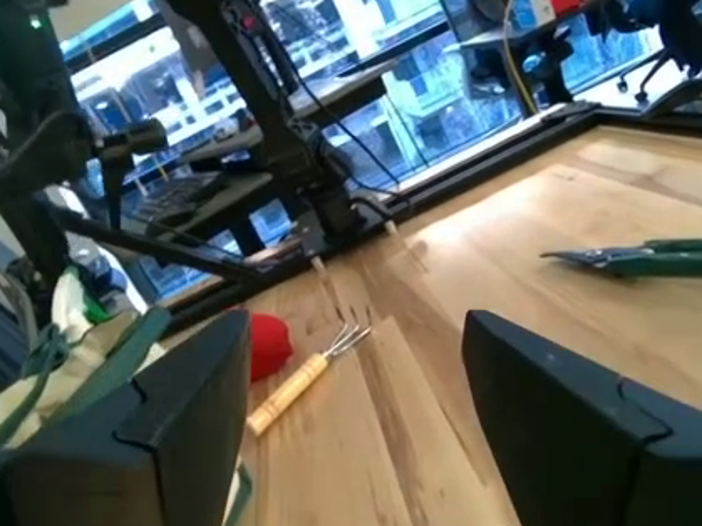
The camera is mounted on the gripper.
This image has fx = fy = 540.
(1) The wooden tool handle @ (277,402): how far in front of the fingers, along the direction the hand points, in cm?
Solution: Counting only the direction the gripper points, the wooden tool handle @ (277,402) is ahead of the jaw tips by 27.7cm.
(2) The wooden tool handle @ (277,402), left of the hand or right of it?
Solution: To reach the wooden tool handle @ (277,402), the hand has to go left.
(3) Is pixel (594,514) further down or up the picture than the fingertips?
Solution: In the picture, pixel (594,514) appears further down.
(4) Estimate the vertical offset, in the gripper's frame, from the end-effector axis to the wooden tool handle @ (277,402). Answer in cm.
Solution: The TCP, moving up or down in the gripper's own frame to center on the wooden tool handle @ (277,402), needs to go 23.3cm down.
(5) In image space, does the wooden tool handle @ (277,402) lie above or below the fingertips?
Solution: In the picture, the wooden tool handle @ (277,402) is below the fingertips.
